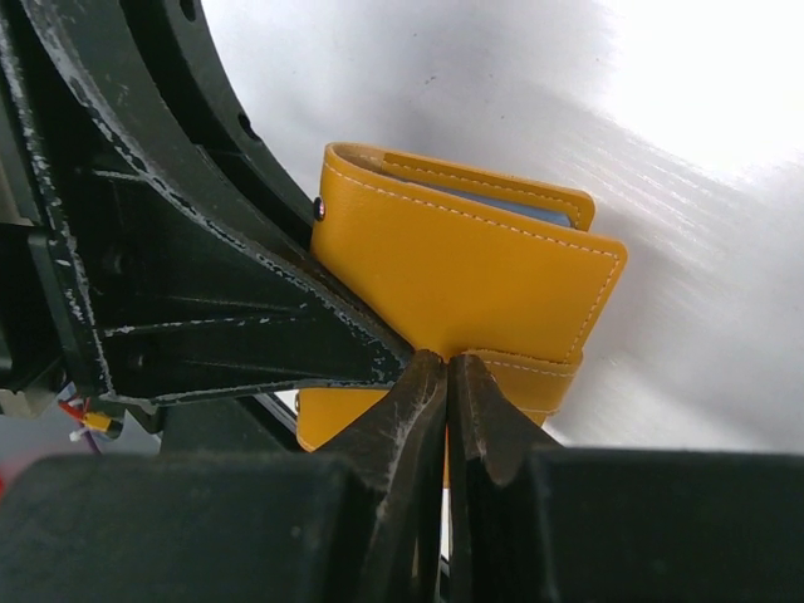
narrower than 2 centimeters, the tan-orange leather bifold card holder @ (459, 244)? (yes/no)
no
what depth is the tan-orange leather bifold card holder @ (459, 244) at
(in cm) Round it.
14 centimeters
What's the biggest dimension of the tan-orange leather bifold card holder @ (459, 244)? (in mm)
78 millimeters
